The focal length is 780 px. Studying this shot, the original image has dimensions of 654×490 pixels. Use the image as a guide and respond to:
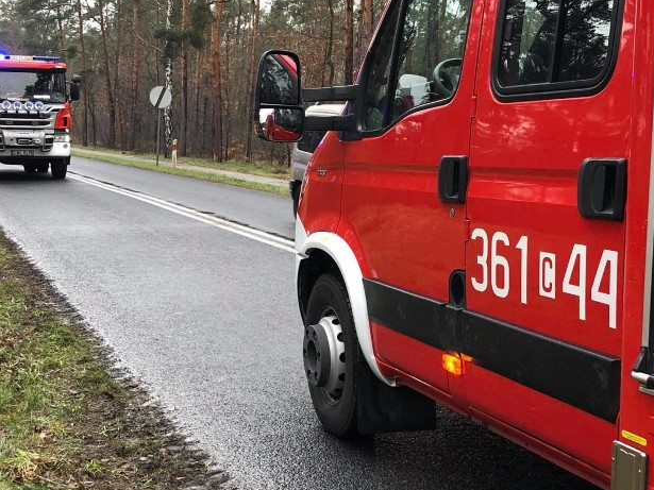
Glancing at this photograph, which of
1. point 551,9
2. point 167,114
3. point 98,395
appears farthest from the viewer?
point 167,114

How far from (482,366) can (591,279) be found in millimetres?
665

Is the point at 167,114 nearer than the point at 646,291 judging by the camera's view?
No

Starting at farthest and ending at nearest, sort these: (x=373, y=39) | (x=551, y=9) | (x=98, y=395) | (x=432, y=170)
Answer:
(x=98, y=395) > (x=373, y=39) > (x=432, y=170) > (x=551, y=9)

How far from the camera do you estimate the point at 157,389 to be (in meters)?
4.68

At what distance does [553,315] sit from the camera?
7.67 feet

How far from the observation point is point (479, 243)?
2.69 meters

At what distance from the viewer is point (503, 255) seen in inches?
101

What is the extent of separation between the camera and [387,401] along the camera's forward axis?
12.2 feet

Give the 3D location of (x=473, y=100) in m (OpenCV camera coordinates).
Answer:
(0.52, -0.52, 2.75)

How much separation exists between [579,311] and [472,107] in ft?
2.88

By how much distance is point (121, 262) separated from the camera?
8.84 metres

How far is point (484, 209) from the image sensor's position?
2645 millimetres

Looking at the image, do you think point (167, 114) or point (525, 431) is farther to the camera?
point (167, 114)

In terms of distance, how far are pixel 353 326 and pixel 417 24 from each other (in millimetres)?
1426

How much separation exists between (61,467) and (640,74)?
2.91 meters

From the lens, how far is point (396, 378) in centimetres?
346

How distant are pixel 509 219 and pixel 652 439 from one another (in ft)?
2.69

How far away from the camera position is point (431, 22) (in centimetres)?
317

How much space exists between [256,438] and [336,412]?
1.47 ft

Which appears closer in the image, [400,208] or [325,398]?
[400,208]

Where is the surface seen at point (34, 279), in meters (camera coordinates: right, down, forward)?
(-2.90, 0.34, 7.82)

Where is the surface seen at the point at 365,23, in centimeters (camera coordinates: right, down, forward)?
(107, -620, 2160)
